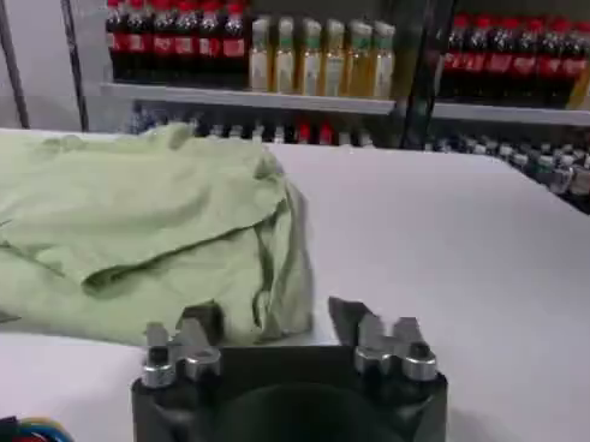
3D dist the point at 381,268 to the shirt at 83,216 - 0.228 m.
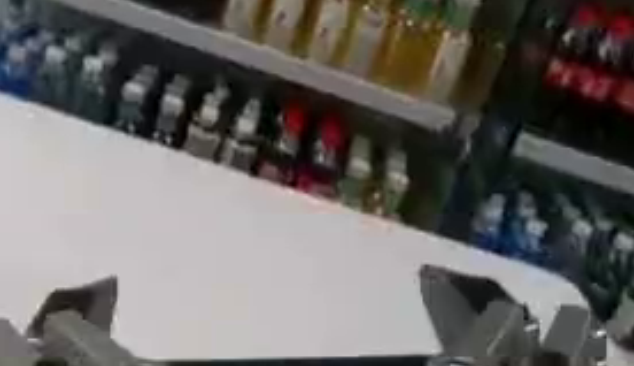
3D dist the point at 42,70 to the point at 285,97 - 0.471 m.
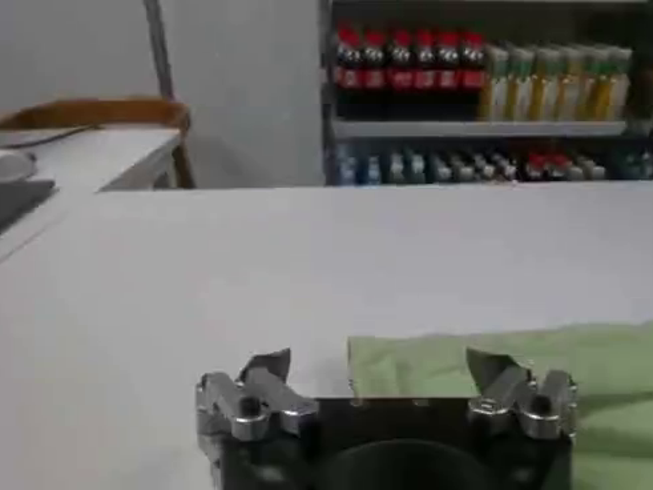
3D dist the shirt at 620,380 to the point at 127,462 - 0.299 m.
